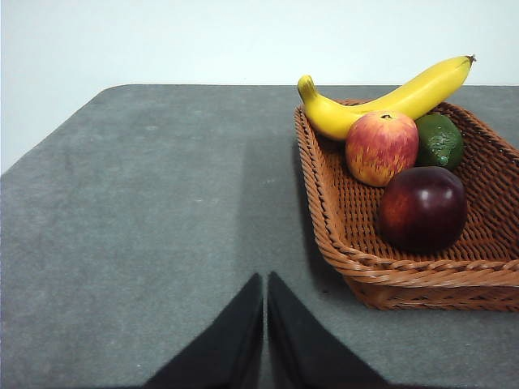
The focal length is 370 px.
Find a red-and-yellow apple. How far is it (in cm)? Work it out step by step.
Pixel: (381, 147)
Edges: (344, 146), (418, 151)
Size in pixels = sqrt((418 - 344)^2 + (151 - 146)^2) = 74 px
Actual size ≈ 6.9 cm
Distance = focal length * actual size / size in pixels = 370 * 6.9 / 74 = 34.5 cm
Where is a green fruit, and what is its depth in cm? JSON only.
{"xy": [439, 139], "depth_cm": 36.4}
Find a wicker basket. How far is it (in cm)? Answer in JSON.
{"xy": [389, 271], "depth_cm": 20.6}
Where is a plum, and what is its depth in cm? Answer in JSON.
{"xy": [422, 207], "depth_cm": 26.4}
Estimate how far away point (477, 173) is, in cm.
35.7
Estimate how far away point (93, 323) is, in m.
0.247
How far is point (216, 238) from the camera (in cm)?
32.1
